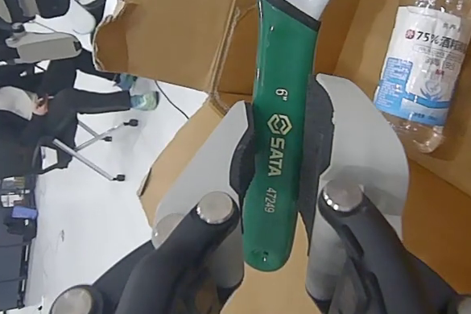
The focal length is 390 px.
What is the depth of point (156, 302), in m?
0.066
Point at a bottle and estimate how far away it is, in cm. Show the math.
Position in the image: (440, 7)
Edges: (392, 30), (465, 51)
Span in the image = sqrt((465 - 392)**2 + (51 - 30)**2) = 76 px
True span ~ 6.2 cm
Depth = focal length * true span / span in the image = 390 * 6.2 / 76 = 31.8 cm
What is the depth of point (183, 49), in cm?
35.9
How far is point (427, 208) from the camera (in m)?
0.288
